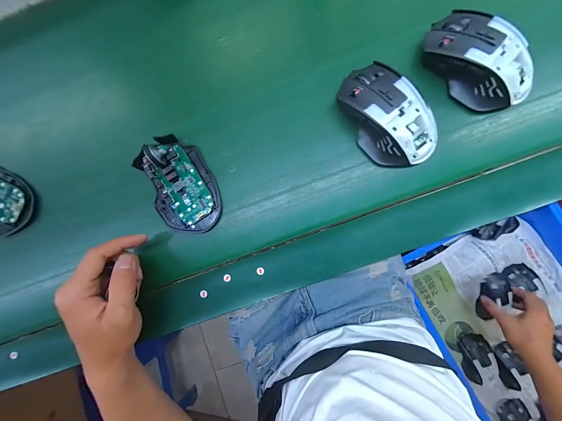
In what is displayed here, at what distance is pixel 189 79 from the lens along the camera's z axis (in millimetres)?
510

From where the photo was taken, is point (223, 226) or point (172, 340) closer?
point (223, 226)

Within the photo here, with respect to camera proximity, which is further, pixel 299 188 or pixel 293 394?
pixel 293 394

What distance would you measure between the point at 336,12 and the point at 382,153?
1.542ft

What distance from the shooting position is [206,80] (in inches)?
21.02

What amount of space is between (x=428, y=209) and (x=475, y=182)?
5.6cm

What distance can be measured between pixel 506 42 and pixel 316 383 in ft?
1.447

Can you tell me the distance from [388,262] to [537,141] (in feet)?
0.794

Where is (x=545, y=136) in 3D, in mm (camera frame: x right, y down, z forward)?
(285, -80, 257)

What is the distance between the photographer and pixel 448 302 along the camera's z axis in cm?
59.1

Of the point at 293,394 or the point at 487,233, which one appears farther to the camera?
the point at 487,233

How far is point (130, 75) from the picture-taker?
1.465 feet

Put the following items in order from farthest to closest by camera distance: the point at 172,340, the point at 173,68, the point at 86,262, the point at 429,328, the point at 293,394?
the point at 172,340 → the point at 429,328 → the point at 173,68 → the point at 293,394 → the point at 86,262

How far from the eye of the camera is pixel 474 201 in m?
0.255

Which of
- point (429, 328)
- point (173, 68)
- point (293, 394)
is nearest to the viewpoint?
point (293, 394)

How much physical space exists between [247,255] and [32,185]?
29.5 cm

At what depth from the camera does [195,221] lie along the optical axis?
10.63 inches

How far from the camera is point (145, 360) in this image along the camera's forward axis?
782mm

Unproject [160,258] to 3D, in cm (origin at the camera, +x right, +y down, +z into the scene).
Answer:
(-14.4, 5.7, 28.6)

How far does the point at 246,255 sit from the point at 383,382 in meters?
0.231

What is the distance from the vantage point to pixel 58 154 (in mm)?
357

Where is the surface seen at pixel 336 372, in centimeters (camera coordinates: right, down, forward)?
(7.5, 21.8, 32.1)

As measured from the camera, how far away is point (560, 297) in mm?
571
